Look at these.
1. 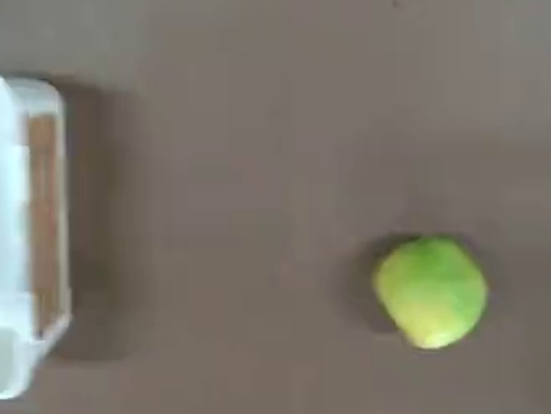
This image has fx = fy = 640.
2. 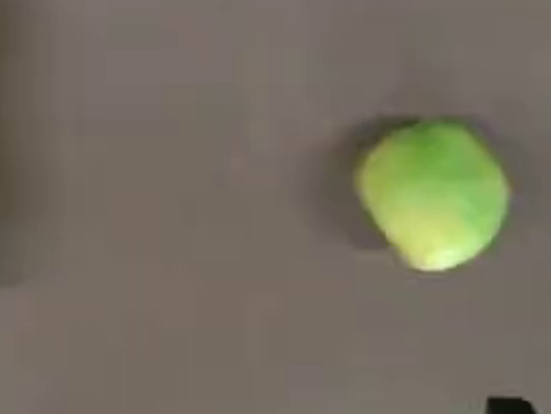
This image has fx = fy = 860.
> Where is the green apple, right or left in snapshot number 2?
Right.
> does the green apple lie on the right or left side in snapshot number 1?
Right.
